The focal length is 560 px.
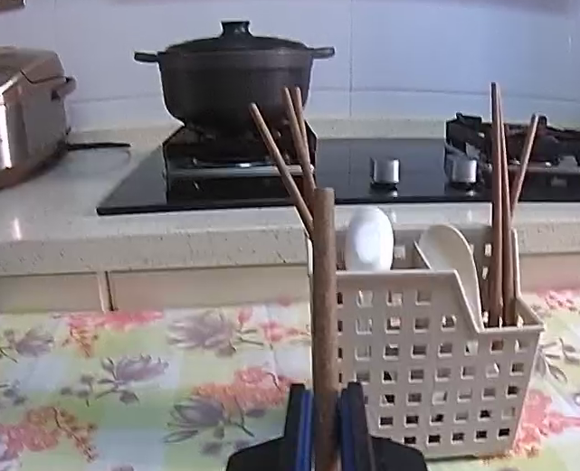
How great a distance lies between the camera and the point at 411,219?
0.593 m

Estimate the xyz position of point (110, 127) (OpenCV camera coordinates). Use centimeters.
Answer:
(-37.5, -22.6, 111.5)

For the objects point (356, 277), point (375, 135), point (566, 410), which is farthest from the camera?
point (375, 135)

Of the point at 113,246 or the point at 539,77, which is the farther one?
the point at 539,77

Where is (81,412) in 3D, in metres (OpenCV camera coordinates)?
(-0.174, 0.144, 0.425)

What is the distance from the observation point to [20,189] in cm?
78.3

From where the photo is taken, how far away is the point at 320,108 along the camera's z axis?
113.1 centimetres

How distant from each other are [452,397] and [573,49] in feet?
3.548

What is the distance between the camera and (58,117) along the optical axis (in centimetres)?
90.6

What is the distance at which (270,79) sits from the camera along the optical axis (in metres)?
0.754

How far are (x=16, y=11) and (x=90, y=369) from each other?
894 mm

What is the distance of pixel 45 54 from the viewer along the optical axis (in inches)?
34.16

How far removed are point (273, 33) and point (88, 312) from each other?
711 millimetres

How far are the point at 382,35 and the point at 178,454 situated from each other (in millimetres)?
949

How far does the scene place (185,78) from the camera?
2.473ft

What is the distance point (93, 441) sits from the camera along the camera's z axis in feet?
1.277

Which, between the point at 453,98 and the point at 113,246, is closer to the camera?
the point at 113,246

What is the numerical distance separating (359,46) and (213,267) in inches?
27.64

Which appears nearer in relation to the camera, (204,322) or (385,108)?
(204,322)

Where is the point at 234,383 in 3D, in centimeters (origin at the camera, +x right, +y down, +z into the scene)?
(-4.8, 12.7, 46.7)

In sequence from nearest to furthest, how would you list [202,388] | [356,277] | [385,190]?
1. [356,277]
2. [202,388]
3. [385,190]

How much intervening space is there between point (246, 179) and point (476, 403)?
0.493 m

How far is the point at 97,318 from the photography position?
591 millimetres
